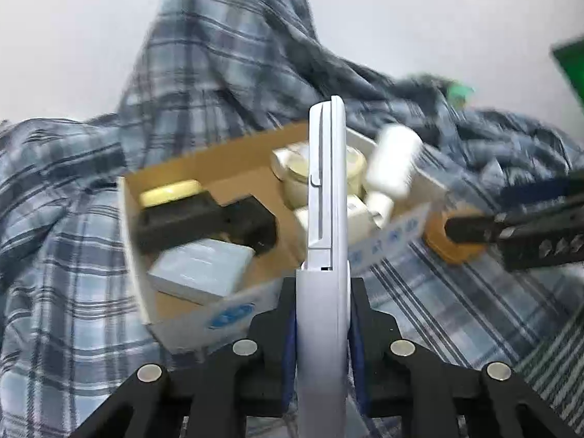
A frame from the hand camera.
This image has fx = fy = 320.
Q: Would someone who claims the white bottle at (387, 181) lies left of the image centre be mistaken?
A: yes
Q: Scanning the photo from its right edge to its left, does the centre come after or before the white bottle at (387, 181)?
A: after
